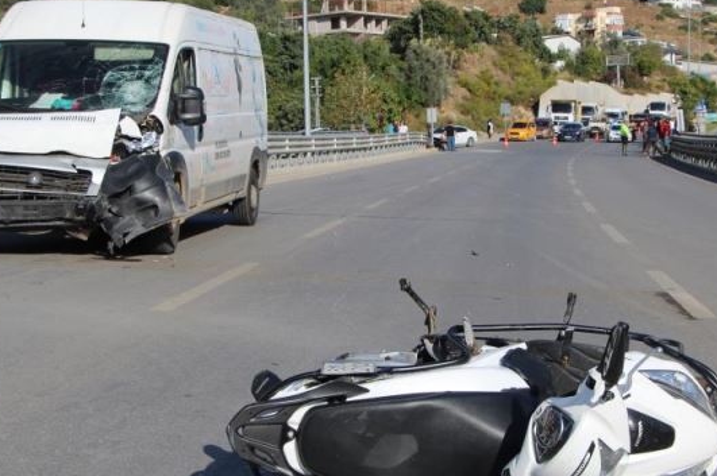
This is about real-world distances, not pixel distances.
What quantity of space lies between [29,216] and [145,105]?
1.78m

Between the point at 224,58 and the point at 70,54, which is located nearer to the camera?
the point at 70,54

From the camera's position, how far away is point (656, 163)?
1802 inches

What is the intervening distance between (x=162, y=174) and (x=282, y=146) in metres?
23.3

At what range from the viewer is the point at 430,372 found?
4214 millimetres

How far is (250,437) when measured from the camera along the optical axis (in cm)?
421

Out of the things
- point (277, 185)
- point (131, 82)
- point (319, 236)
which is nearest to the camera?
point (131, 82)

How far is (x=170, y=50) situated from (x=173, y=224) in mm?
1996

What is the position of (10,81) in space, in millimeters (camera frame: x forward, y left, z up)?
(12528, 3807, 1715)

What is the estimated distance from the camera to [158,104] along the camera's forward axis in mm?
12303

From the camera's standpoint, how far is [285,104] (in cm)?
7068

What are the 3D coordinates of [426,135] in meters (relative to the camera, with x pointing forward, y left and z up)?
(66.23, -3.97, 6.04)

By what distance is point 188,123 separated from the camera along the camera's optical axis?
12.5 meters

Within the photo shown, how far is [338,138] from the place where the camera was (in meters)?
42.9

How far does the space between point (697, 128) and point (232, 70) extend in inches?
2646

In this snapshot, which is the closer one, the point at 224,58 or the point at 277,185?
the point at 224,58

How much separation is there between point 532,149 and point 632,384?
60060 millimetres

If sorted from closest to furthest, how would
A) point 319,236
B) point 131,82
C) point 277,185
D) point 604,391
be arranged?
point 604,391 < point 131,82 < point 319,236 < point 277,185

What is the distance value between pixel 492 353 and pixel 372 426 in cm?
64

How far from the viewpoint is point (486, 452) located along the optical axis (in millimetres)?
4030

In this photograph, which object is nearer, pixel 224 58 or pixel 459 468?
pixel 459 468

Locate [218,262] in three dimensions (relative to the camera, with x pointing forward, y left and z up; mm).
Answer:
(12157, 1500, -260)

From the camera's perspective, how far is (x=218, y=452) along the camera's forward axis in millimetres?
5234
